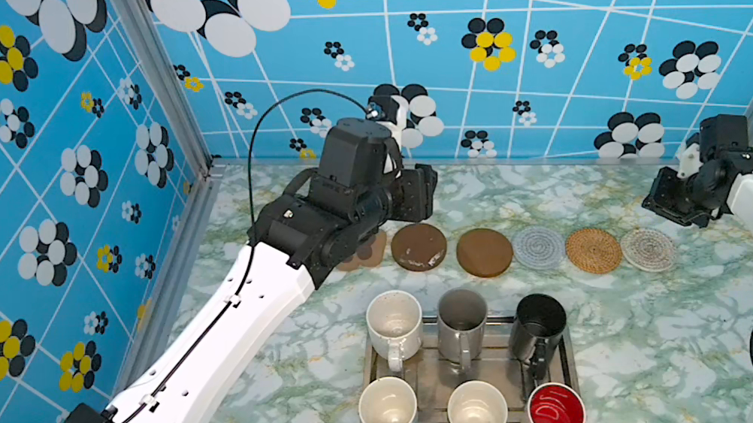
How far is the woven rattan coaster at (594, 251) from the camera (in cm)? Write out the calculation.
True span ≈ 10.6 cm
Opposite edges: (567, 251), (622, 251)
Apparent span = 622 - 567 = 55 px
Focal length ≈ 550 px
Depth = focal length · true span / apparent span = 550 · 10.6 / 55 = 106.0 cm
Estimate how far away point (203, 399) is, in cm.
43.6
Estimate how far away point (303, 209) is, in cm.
52.2
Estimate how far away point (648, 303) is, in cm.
100.9
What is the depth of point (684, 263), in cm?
105.7
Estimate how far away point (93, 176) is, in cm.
89.6
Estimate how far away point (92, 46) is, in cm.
89.1
